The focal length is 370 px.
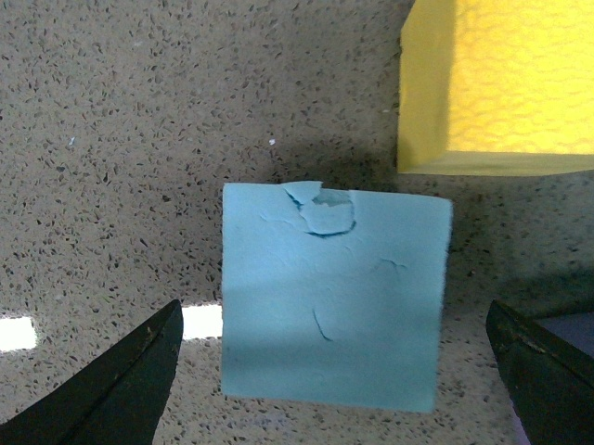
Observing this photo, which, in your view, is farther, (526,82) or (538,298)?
(538,298)

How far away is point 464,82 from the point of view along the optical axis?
84mm

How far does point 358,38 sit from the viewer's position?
144 mm

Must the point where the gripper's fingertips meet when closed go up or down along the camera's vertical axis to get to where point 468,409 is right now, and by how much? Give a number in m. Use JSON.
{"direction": "down", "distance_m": 0.052}

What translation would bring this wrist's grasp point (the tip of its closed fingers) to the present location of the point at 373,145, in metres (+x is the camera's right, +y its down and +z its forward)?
(0.022, -0.055, 0.045)

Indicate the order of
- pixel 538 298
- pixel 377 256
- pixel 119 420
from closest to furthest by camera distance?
pixel 119 420, pixel 377 256, pixel 538 298

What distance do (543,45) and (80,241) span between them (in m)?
0.173

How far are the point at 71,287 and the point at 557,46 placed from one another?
7.31 inches

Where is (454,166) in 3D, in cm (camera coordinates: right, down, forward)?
(5.0, -1.9, 11.6)

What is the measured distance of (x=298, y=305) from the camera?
95mm

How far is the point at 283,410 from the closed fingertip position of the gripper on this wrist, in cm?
7.9

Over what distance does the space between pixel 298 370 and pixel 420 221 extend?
0.164 feet

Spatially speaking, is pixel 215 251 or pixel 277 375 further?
pixel 215 251

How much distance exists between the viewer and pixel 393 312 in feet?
0.308

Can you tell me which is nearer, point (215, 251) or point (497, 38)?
point (497, 38)

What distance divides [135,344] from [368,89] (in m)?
0.120

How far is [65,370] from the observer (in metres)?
0.162

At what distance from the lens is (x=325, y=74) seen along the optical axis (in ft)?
0.478

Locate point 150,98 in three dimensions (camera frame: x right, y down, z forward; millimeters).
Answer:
(-61, -53, 152)

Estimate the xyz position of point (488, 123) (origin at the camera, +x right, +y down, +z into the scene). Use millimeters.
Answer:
(43, -23, 83)

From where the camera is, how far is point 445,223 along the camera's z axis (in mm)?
92

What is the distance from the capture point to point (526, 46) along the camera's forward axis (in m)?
0.080

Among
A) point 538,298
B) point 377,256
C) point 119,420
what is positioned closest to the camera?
point 119,420

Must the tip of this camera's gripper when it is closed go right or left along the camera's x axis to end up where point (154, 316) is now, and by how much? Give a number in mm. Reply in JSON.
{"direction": "left", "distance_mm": 43}

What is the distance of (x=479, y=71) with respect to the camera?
3.24 inches

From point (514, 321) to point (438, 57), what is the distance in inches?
2.72

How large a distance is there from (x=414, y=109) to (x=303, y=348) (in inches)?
3.23
